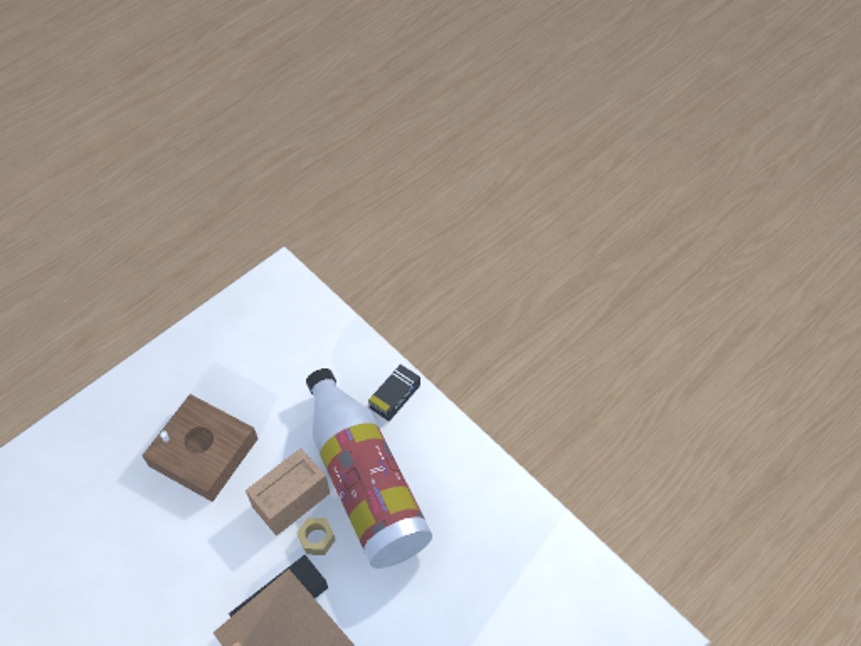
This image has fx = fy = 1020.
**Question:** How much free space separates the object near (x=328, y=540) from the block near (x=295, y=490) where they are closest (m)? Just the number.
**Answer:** 0.012

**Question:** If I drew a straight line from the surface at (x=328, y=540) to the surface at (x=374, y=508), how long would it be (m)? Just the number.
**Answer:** 0.068

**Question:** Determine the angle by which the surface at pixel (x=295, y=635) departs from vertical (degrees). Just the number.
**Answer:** 90

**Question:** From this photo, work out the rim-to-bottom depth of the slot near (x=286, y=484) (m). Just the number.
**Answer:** 0.004

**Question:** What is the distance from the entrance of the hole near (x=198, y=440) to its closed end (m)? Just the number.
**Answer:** 0.013

